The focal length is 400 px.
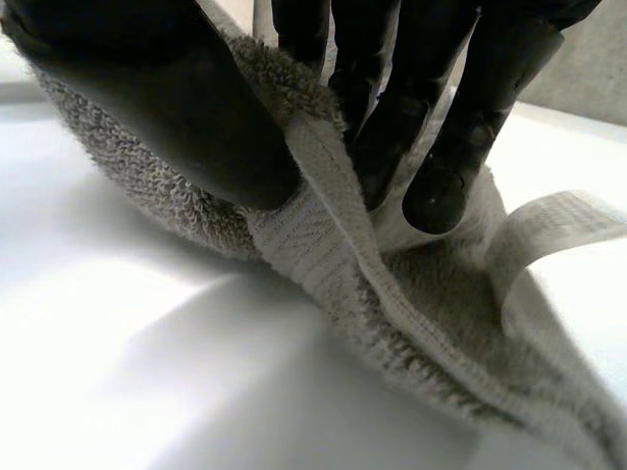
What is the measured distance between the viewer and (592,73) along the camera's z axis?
0.550m

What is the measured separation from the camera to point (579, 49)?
550mm

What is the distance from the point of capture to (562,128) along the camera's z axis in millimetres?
502

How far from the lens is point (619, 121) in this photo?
54.8cm

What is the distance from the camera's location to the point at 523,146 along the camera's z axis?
42.4 centimetres

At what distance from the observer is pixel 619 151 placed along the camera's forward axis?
0.441m

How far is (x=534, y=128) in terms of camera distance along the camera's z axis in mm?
488

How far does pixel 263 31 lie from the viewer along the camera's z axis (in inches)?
34.29

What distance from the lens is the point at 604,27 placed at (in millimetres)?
527
